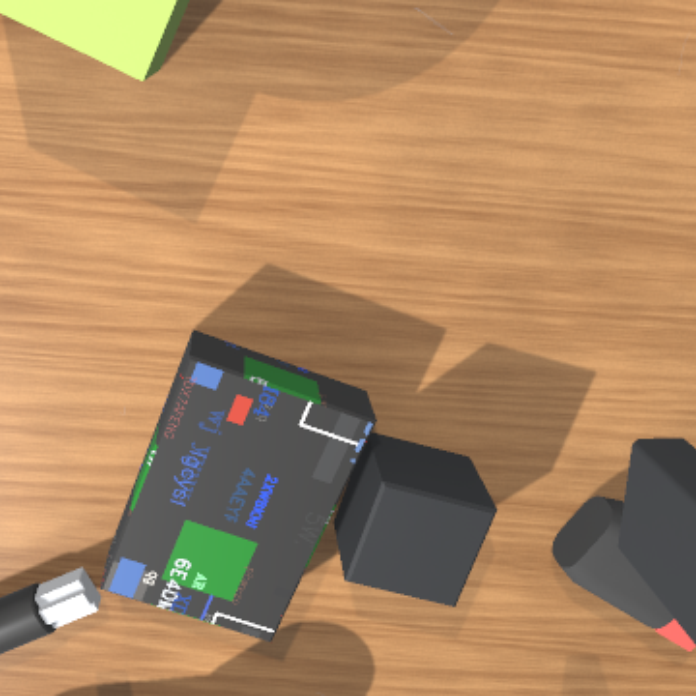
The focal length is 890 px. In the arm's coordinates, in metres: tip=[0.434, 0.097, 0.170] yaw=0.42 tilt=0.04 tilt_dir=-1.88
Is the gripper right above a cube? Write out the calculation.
Cube: at (412, 521)
Spot straight below the gripper: (249, 287)
Gap right in the picture ≈ 0.040 m
Gap up in the picture ≈ -0.053 m
Picture right, in the arm's axes = (cos(yaw), sin(yaw)) = (cos(0.42), sin(0.42)) = (0.913, 0.408)
Picture up, in the arm's axes = (-sin(yaw), cos(yaw)) = (-0.408, 0.913)
Move = gap right × picture right + gap up × picture up = 0.040 × (0.913, 0.408) + (-0.053) × (-0.408, 0.913) = (0.058, -0.032) m
New position = tip + move = (0.434, 0.097) + (0.058, -0.032) = (0.492, 0.065) m
Distance to move = √(0.058² + (-0.032)²) = 0.066 m
Lined up (within 0.02 m)? 0.066 ≥ 0.02, so no
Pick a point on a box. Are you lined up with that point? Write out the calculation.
Box: at (236, 486)
Spot straight below the gripper: (249, 287)
Gap right in the picture ≈ -0.004 m
Gap up in the picture ≈ -0.048 m
Picture right, in the arm's axes = (cos(yaw), sin(yaw)) = (cos(0.42), sin(0.42)) = (0.913, 0.408)
Picture up, in the arm's axes = (-sin(yaw), cos(yaw)) = (-0.408, 0.913)
Move = gap right × picture right + gap up × picture up = -0.004 × (0.913, 0.408) + (-0.048) × (-0.408, 0.913) = (0.016, -0.045) m
New position = tip + move = (0.434, 0.097) + (0.016, -0.045) = (0.450, 0.052) m
Distance to move = √(0.016² + (-0.045)²) = 0.048 m
Lined up (within 0.02 m)? 0.048 ≥ 0.02, so no
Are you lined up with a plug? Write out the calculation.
Plug: at (20, 617)
Spot straight below the gripper: (249, 287)
Gap right in the picture ≈ -0.067 m
Gap up in the picture ≈ -0.093 m
Picture right, in the arm's axes = (cos(yaw), sin(yaw)) = (cos(0.42), sin(0.42)) = (0.913, 0.408)
Picture up, in the arm's axes = (-sin(yaw), cos(yaw)) = (-0.408, 0.913)
Move = gap right × picture right + gap up × picture up = -0.067 × (0.913, 0.408) + (-0.093) × (-0.408, 0.913) = (-0.023, -0.112) m
New position = tip + move = (0.434, 0.097) + (-0.023, -0.112) = (0.411, -0.015) m
Distance to move = √((-0.023)² + (-0.112)²) = 0.114 m
Lined up (within 0.02 m)? 0.114 ≥ 0.02, so no
